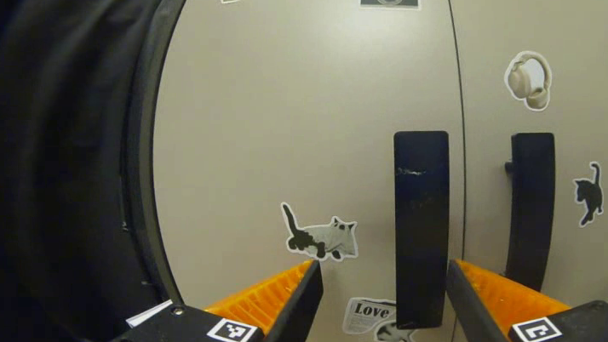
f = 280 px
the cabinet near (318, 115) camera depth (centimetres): 17
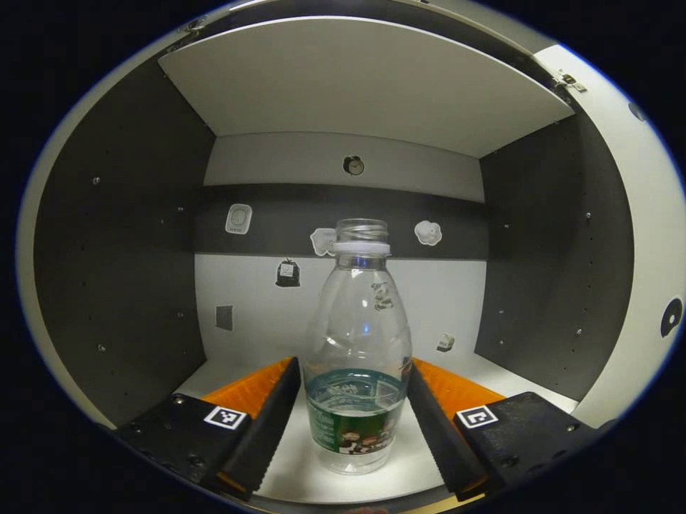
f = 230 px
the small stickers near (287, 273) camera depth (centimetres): 31
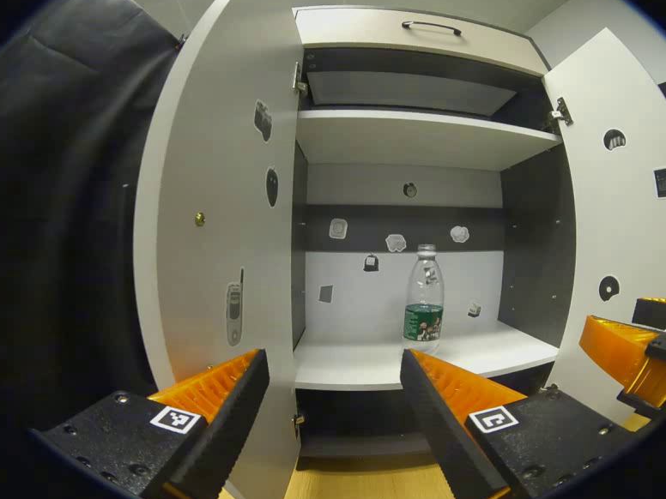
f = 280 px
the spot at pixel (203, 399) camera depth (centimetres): 9
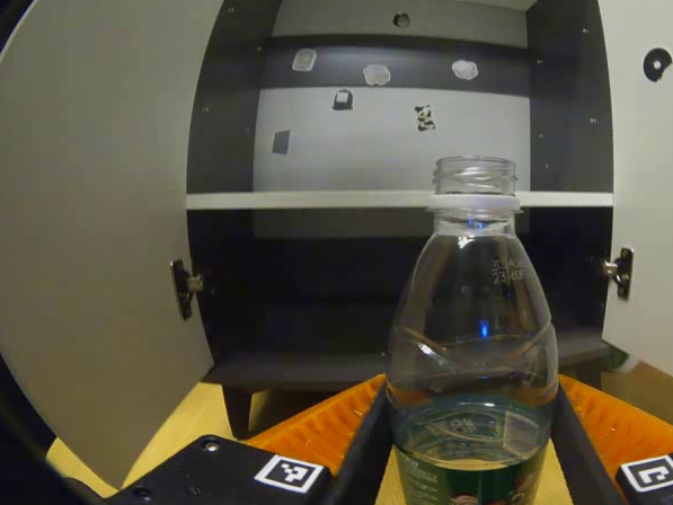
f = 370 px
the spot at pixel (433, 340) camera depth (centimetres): 10
